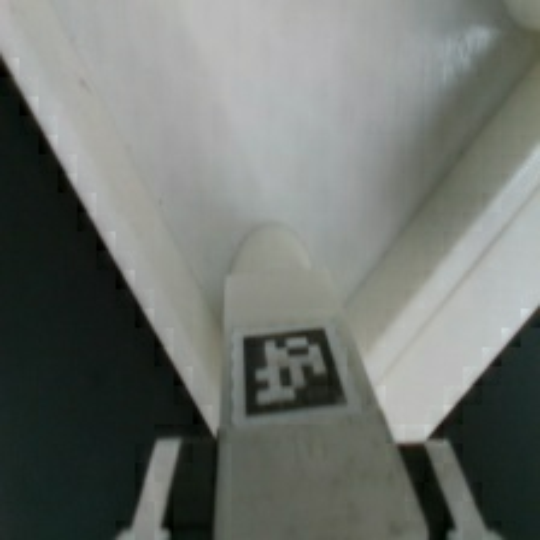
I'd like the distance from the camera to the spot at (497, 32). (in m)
0.132 m from the camera.
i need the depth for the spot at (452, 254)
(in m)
Looks like 0.119 m.
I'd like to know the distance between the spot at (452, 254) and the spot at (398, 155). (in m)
~0.030 m
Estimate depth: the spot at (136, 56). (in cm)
Roughly 12.4 cm.
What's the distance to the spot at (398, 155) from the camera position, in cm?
The depth is 13.8 cm.
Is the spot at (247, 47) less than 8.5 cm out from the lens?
no
